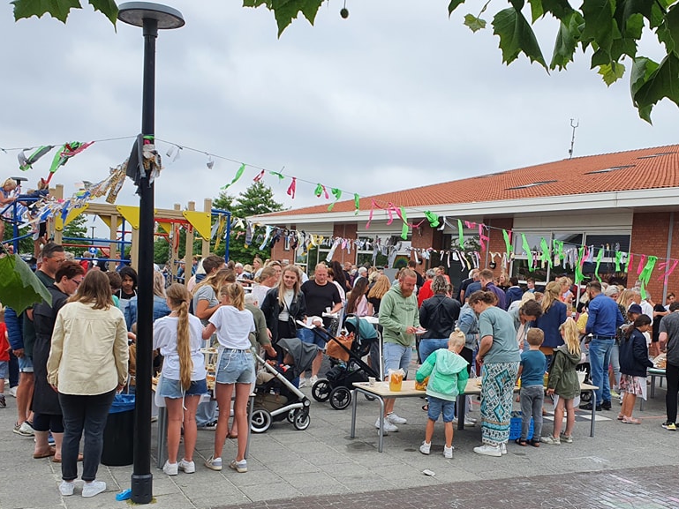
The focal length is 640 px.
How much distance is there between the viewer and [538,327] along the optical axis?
27.4 feet

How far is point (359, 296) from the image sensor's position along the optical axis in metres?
10.1

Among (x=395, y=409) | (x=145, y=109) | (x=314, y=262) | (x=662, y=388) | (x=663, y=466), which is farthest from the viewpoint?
(x=314, y=262)

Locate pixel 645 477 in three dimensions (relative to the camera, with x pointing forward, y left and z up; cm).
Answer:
(639, -303, -221)

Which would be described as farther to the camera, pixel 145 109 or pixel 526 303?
pixel 526 303

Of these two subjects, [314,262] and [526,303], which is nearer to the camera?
[526,303]

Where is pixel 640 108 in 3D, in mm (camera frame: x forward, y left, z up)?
(1882, -878, 425)

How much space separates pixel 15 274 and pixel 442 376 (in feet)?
18.0

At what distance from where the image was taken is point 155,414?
730 centimetres

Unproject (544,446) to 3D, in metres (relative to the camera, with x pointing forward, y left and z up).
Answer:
(7.34, -2.33, -2.19)

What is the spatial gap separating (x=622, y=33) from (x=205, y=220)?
42.4 ft

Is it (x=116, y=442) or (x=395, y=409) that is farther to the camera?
(x=395, y=409)

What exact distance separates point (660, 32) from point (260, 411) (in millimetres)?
6087

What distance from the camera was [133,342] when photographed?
6.44 metres

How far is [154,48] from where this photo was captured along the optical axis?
193 inches

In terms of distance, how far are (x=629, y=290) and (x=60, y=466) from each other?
30.7 feet

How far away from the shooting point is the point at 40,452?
5780 mm

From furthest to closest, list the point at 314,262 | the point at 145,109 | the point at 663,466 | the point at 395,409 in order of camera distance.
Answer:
the point at 314,262
the point at 395,409
the point at 663,466
the point at 145,109

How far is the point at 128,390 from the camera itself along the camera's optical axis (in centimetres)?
646

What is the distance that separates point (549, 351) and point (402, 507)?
372 cm

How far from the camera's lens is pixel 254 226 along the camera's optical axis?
19.7 metres

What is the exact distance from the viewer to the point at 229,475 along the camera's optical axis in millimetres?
5689

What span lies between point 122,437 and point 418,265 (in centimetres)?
800
